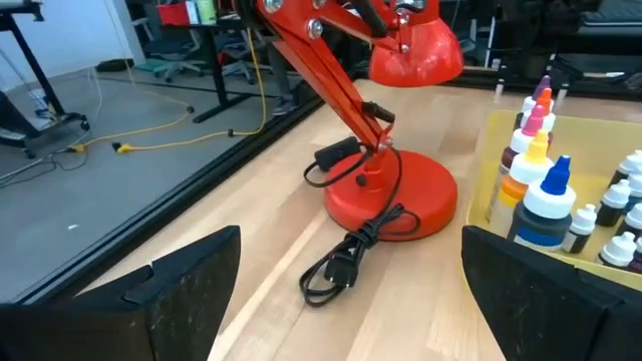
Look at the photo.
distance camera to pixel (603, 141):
37 cm
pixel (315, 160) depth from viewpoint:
46 cm
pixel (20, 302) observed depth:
26 cm
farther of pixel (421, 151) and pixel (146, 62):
Pixel (146, 62)
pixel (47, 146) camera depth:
246 cm
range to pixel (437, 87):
69 cm
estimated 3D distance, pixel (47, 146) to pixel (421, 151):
302 cm
